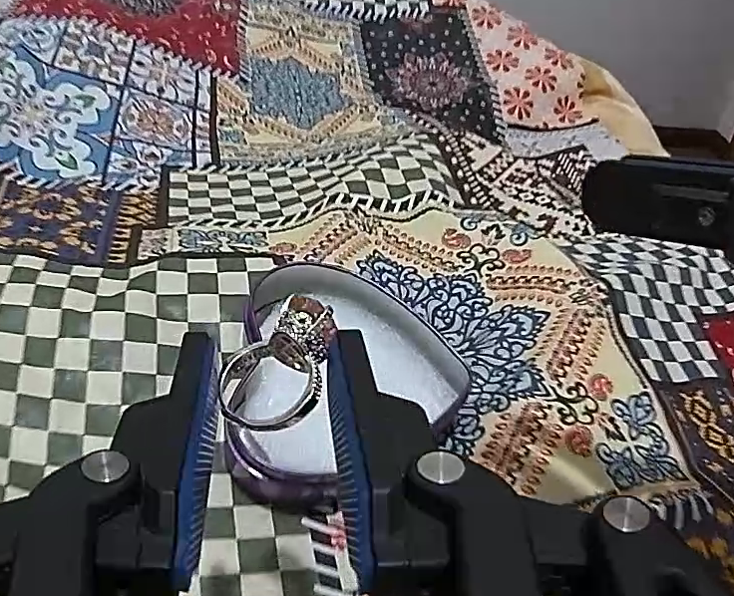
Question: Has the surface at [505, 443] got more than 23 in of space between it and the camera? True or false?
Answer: False.

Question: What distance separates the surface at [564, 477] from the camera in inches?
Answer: 9.0 in.

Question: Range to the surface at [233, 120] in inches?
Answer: 20.6 in.

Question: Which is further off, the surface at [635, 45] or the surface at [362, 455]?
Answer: The surface at [635, 45].

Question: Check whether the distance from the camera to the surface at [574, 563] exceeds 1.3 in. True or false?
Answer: True.

